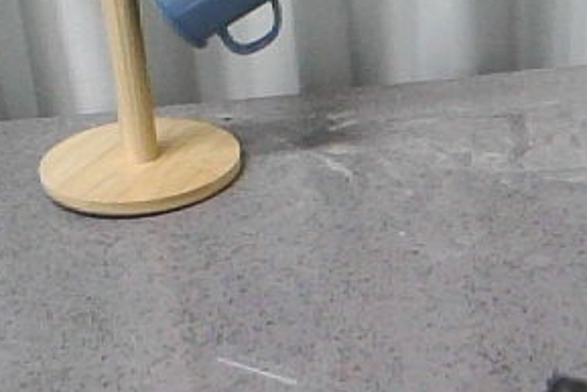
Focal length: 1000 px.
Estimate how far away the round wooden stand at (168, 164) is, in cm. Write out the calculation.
Real size ≈ 12.3 cm
Edge pixels: (42, 179), (240, 156)
Size in pixels = √((240 - 42)² + (179 - 156)²) = 199 px
Distance = focal length × real size / size in pixels = 1000 × 12.3 / 199 = 61.8 cm
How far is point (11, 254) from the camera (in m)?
0.571
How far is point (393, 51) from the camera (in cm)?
81.7
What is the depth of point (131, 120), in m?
0.632
